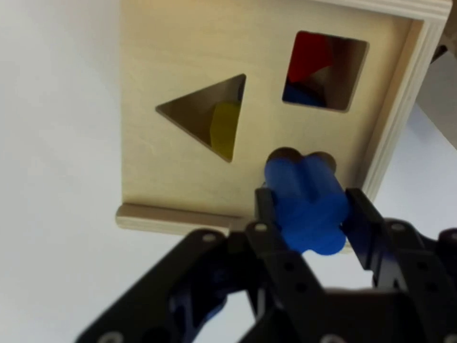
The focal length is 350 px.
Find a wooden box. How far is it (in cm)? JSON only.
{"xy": [199, 42], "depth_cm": 15.4}
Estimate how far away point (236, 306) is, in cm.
43.3
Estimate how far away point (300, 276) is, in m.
0.093
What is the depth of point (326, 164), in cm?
17.3
